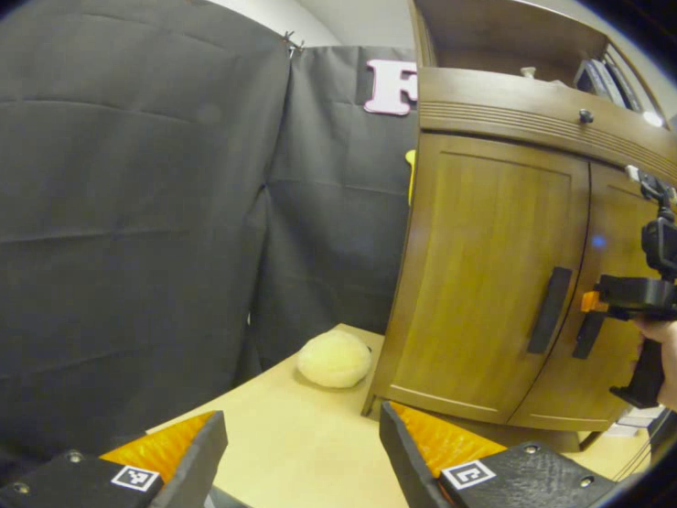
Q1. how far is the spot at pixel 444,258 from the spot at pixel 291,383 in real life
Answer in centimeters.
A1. Approx. 47.2 cm.

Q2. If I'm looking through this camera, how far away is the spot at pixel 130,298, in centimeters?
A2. Approx. 65.1 cm.

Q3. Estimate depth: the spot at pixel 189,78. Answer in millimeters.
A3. Approx. 704 mm.

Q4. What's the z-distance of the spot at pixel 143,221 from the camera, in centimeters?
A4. Approx. 67.1 cm.

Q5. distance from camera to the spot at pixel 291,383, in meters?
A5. Approx. 0.624 m.

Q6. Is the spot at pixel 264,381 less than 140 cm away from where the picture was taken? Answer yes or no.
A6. Yes.

